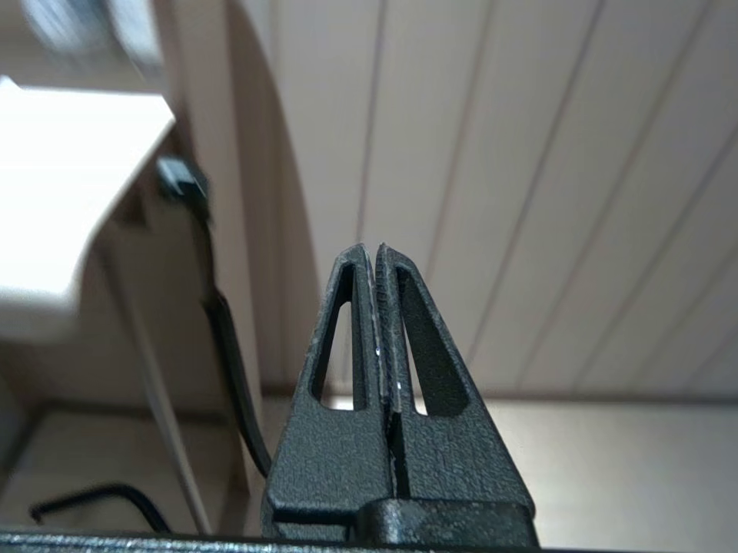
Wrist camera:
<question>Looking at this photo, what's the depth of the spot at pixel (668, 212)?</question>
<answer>81.4cm.</answer>
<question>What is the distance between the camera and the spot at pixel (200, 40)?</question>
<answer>45.2cm.</answer>
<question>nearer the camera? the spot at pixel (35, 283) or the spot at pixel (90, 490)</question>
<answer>The spot at pixel (35, 283).</answer>
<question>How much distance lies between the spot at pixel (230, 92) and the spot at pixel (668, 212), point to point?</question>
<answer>68.7cm.</answer>
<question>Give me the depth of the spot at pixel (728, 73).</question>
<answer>65.1cm.</answer>
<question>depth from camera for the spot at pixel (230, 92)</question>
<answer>61.3cm.</answer>
